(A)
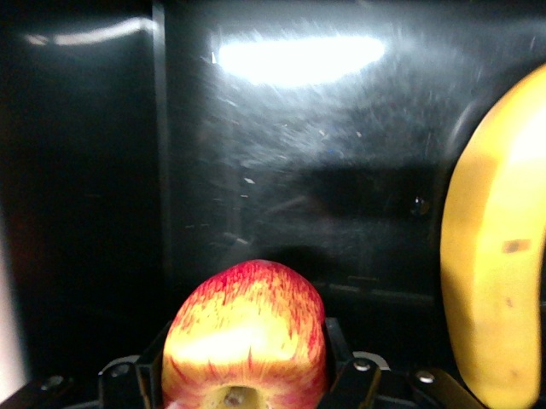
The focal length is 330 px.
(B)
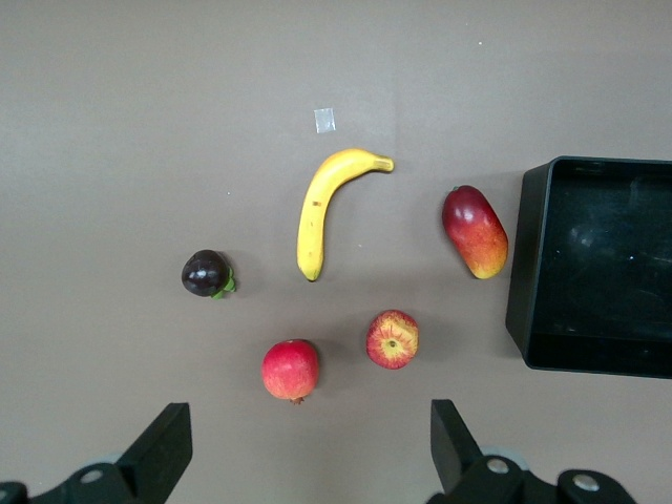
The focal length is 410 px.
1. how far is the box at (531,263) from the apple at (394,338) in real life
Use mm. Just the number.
184
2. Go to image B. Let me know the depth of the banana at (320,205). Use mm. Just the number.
514
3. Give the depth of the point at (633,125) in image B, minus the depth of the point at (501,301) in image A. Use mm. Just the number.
356
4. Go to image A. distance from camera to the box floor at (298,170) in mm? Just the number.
186
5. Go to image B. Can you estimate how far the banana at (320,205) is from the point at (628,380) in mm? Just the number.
489
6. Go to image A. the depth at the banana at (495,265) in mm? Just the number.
144
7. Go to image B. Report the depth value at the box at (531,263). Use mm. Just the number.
465
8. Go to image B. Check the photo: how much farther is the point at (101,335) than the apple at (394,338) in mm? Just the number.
99
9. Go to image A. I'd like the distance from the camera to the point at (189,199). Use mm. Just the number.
203
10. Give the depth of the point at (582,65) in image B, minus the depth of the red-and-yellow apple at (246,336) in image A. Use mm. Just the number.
378
